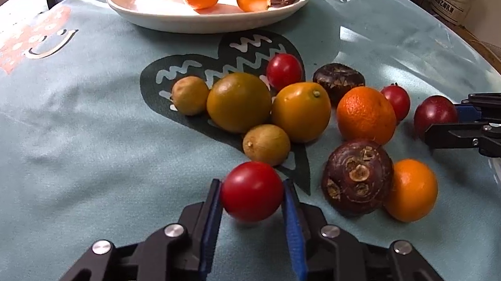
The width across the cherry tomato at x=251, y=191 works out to 1.1 inches.
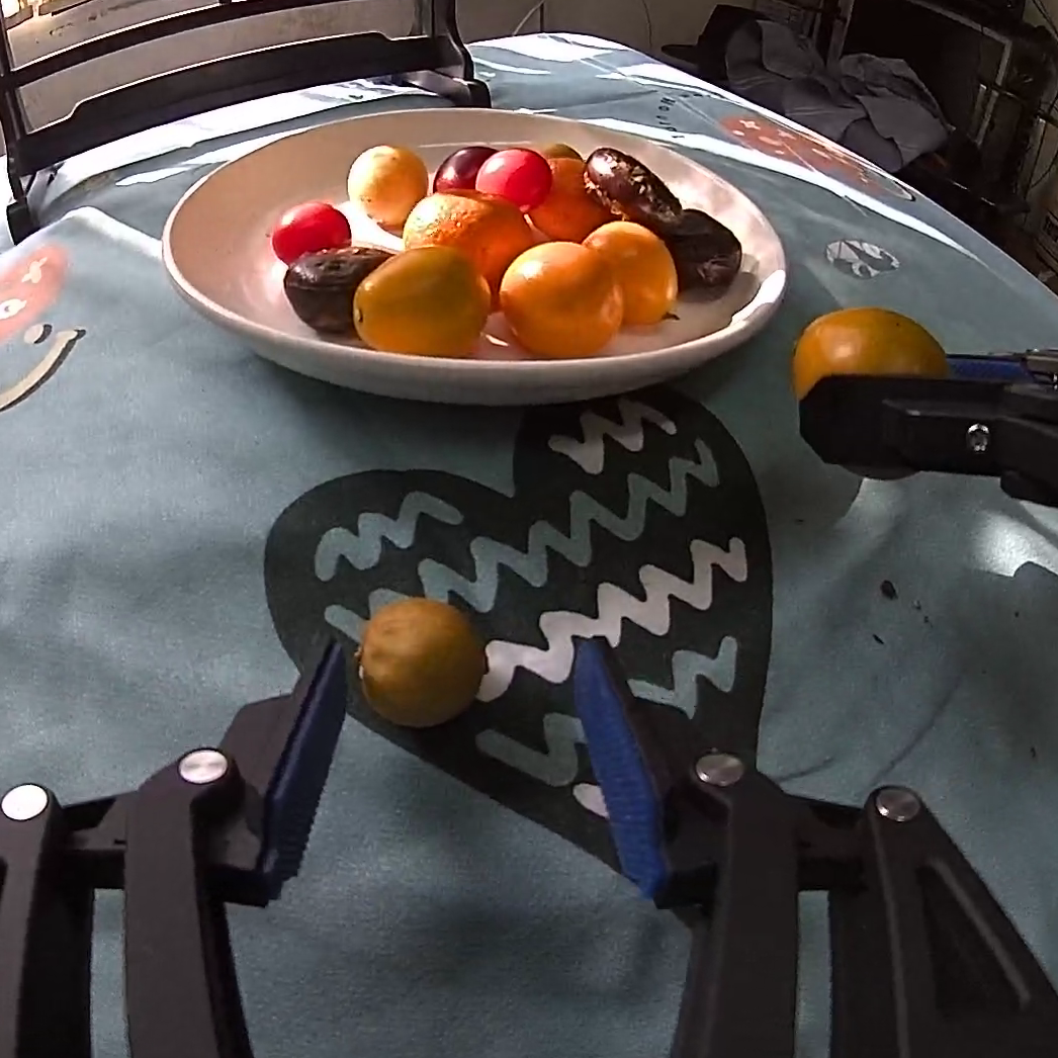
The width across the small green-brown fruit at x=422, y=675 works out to 1.0 inches.
